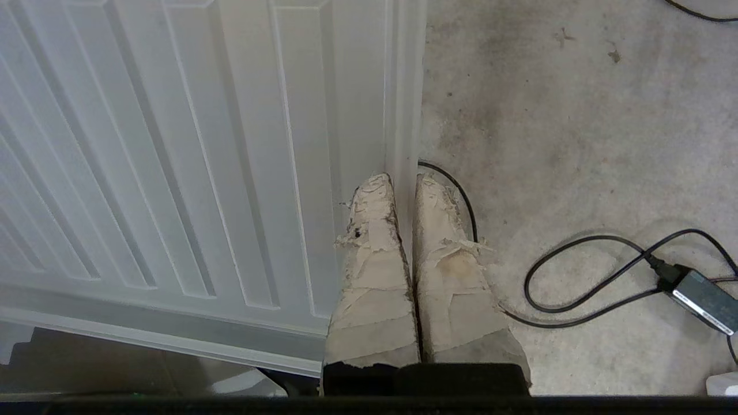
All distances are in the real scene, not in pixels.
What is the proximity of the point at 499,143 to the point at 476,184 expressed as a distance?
0.073m

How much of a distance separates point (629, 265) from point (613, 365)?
166 mm

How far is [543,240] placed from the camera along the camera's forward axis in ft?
1.877

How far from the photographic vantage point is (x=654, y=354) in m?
0.579

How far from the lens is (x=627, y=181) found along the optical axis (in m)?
0.566

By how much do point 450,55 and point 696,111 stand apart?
1.268ft

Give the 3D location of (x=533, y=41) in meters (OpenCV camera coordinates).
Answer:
(0.254, -0.262, 0.567)

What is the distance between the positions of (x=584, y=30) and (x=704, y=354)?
540 mm

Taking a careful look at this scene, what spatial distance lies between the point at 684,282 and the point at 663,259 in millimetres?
47

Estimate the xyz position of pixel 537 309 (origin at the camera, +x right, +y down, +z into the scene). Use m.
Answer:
(0.262, 0.154, 0.575)

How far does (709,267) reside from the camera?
56.8cm

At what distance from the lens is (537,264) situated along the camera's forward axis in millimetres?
571

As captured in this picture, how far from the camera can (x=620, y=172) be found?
565 millimetres

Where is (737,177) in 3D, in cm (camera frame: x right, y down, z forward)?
(56.5, -5.3, 56.2)

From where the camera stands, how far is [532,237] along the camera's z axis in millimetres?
573

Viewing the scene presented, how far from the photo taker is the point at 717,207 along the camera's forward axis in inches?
22.23

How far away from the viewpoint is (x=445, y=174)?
22.69 inches

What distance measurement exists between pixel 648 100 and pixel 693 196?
16.5 centimetres
